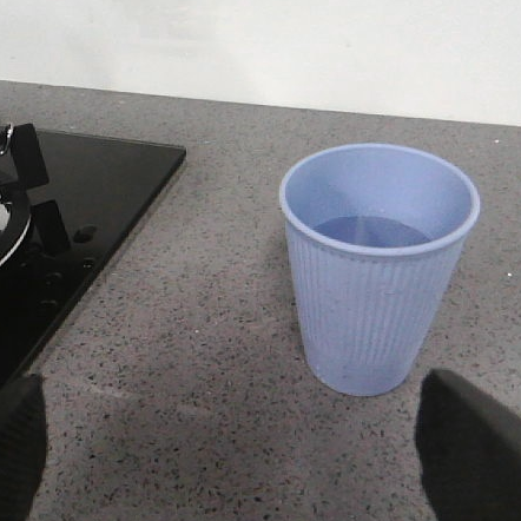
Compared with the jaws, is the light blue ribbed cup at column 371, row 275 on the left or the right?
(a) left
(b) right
b

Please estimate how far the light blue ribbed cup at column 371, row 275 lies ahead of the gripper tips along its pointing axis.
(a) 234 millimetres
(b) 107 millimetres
b

